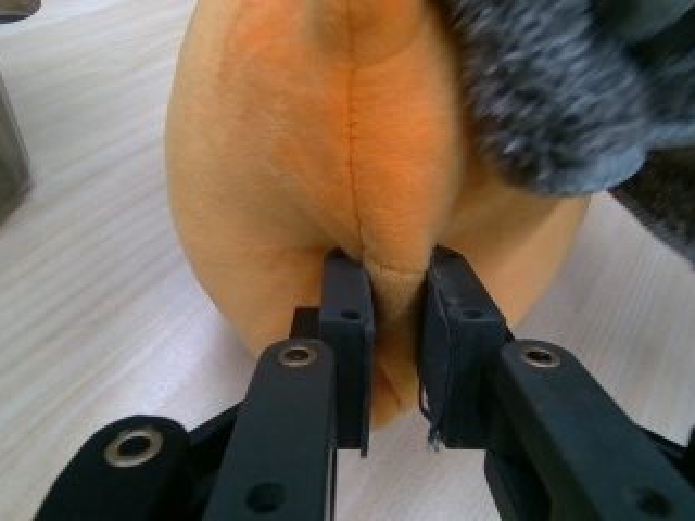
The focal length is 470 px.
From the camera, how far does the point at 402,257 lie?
89 mm

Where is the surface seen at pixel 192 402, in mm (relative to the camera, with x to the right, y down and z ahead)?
(-50, 46, 151)

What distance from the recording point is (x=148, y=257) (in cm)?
18.3

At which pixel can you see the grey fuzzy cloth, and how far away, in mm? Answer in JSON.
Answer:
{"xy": [585, 98], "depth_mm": 82}

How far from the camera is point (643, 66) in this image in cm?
9.1

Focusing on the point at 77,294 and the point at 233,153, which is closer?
the point at 233,153

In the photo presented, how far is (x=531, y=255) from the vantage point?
123mm

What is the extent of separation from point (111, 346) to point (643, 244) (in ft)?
0.779

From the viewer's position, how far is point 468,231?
102 millimetres

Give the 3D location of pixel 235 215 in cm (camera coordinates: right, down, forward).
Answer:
(-2.3, -0.9, 9.8)

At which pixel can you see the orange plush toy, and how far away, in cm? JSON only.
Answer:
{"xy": [324, 140], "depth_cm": 9.3}

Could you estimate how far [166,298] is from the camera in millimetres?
173

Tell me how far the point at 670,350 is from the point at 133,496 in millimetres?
209

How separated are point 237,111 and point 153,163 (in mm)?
144

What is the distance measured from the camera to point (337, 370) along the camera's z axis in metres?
0.078

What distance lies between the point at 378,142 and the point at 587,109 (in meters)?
0.039

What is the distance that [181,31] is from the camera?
285mm

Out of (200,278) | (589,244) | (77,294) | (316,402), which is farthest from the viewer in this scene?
(589,244)

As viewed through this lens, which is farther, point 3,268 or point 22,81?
point 22,81
